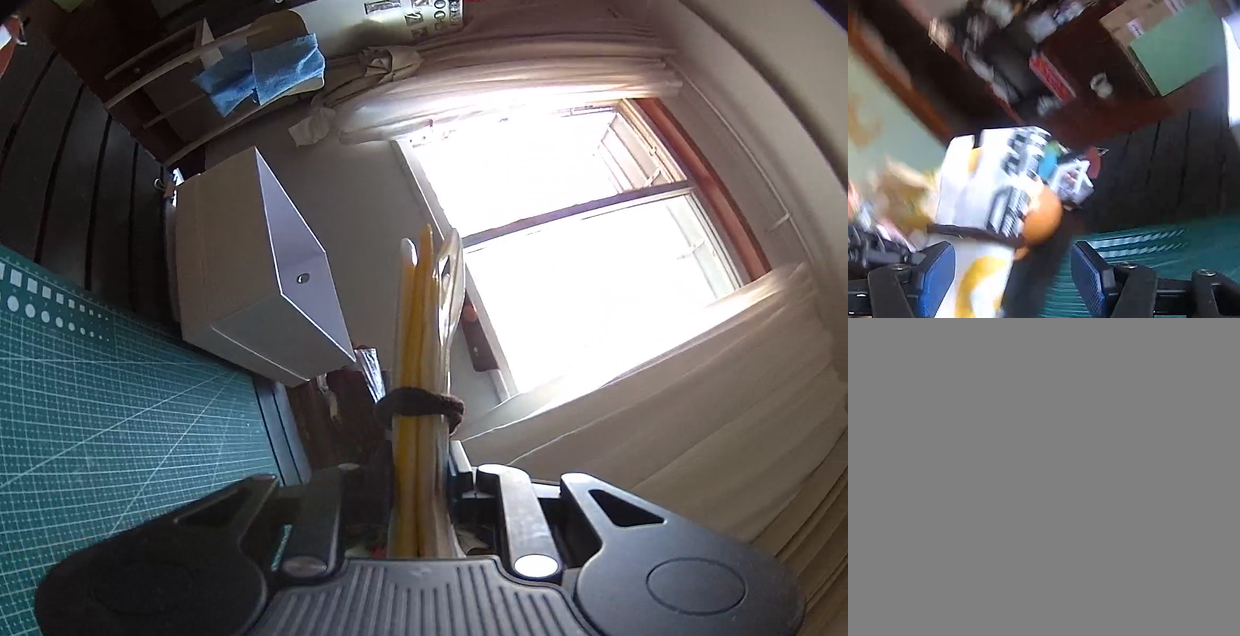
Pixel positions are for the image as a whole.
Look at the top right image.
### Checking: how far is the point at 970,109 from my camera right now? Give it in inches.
roughly 106.6in

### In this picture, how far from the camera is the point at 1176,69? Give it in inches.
roughly 60.7in

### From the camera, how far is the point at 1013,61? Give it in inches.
roughly 101.5in

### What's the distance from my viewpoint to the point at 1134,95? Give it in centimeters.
roughly 181.1cm

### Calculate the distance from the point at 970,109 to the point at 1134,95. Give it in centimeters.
roughly 137.6cm

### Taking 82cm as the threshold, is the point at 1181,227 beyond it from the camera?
no

